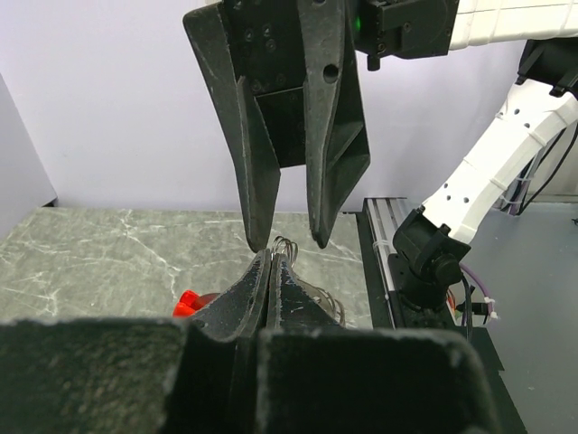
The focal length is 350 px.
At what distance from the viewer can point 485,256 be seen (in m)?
0.62

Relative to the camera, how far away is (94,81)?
667 millimetres

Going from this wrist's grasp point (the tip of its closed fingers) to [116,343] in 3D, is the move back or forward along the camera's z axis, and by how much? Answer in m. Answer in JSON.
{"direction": "back", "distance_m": 0.117}

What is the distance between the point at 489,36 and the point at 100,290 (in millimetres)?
618

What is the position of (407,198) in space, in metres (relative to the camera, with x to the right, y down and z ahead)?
(0.265, -0.046, 0.782)

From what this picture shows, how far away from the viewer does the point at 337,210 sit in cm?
18.1

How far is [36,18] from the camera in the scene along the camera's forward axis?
2.003 ft

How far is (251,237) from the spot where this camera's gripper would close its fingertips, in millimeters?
21

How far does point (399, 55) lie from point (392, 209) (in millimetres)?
520

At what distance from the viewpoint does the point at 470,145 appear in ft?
2.31

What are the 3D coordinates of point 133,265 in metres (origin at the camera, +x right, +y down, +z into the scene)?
(-0.274, 0.082, 0.624)

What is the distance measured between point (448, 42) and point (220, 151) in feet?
1.76

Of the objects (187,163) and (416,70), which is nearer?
(416,70)

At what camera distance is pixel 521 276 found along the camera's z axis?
0.58 meters

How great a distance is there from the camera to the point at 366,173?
0.75m

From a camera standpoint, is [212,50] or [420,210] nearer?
[212,50]

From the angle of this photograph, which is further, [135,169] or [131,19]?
[135,169]

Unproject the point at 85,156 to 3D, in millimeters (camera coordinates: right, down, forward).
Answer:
(-439, -135, 760)

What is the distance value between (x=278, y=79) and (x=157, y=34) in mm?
547

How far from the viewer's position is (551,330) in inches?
19.51

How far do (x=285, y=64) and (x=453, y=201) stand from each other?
333mm

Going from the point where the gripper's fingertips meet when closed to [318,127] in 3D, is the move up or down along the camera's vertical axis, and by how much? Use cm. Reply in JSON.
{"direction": "up", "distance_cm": 5.9}

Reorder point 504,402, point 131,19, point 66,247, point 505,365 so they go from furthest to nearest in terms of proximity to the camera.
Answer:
point 66,247, point 131,19, point 505,365, point 504,402

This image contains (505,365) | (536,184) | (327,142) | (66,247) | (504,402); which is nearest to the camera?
(327,142)

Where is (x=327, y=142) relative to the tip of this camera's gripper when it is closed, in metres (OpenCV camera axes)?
(0.024, -0.052, 0.011)

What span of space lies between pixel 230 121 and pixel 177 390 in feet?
0.50

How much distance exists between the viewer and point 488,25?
0.29 meters
